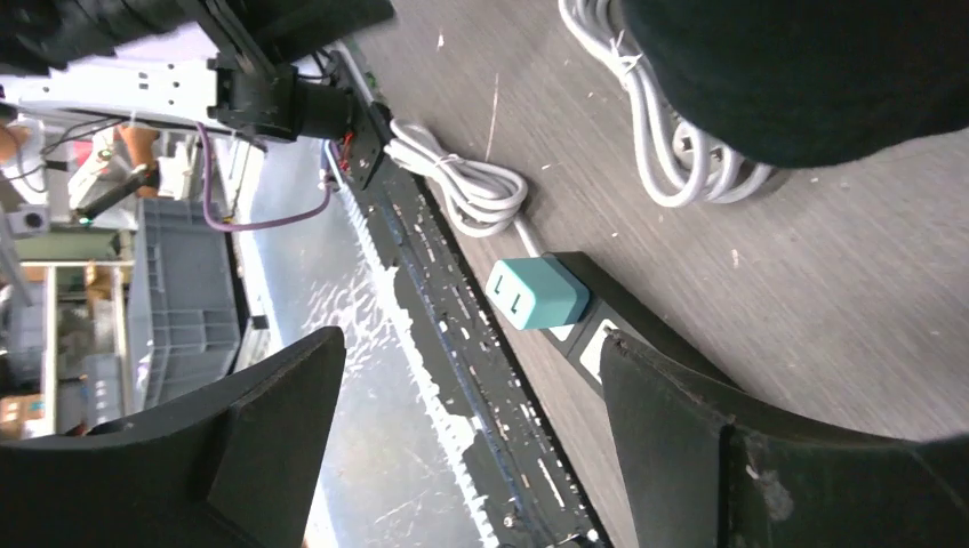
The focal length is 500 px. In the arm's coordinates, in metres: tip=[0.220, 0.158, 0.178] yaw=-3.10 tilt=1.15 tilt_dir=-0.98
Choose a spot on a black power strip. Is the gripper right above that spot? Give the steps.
Black power strip: pixel (617, 313)
Spot straight below the gripper: (720, 317)
Error right in the image ≈ -0.045 m
Error up in the image ≈ 0.002 m
Image right, in the arm's axes = (cos(yaw), sin(yaw)) = (cos(-3.10), sin(-3.10)) = (-0.999, -0.042)
Image up, in the arm's axes = (-sin(yaw), cos(yaw)) = (0.042, -0.999)
Move = error right · image right + error up · image up = -0.045 · (-0.999, -0.042) + 0.002 · (0.042, -0.999) = (0.045, 0.000) m
Target = tip + move = (0.220, 0.158) + (0.045, 0.000) = (0.265, 0.158) m
Length of the move = √(0.045² + 0.000²) = 0.045 m
Lined up (within 0.02 m)? 0.045 ≥ 0.02, so no
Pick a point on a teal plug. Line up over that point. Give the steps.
Teal plug: pixel (533, 290)
Spot straight below the gripper: (720, 317)
Error right in the image ≈ -0.067 m
Error up in the image ≈ 0.015 m
Image right, in the arm's axes = (cos(yaw), sin(yaw)) = (cos(-3.10), sin(-3.10)) = (-0.999, -0.042)
Image up, in the arm's axes = (-sin(yaw), cos(yaw)) = (0.042, -0.999)
Move = error right · image right + error up · image up = -0.067 · (-0.999, -0.042) + 0.015 · (0.042, -0.999) = (0.068, -0.012) m
Target = tip + move = (0.220, 0.158) + (0.068, -0.012) = (0.288, 0.146) m
Length of the move = √(0.068² + (-0.012)²) = 0.069 m
Lined up already (within 0.02 m)? 0.069 ≥ 0.02, so no
